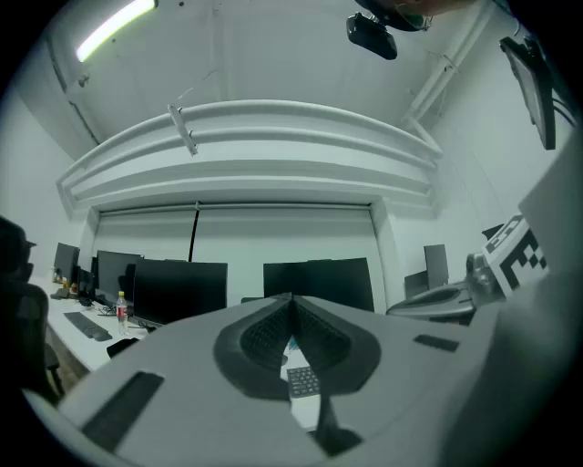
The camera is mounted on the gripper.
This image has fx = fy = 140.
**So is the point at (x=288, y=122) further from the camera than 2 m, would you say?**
no

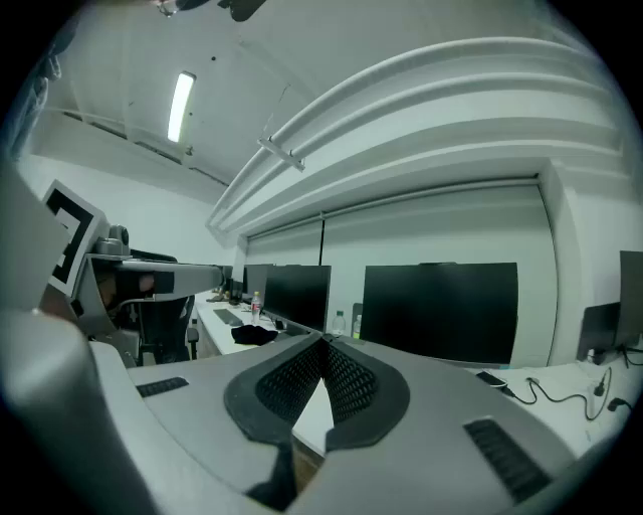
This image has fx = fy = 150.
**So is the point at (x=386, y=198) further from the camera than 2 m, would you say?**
no

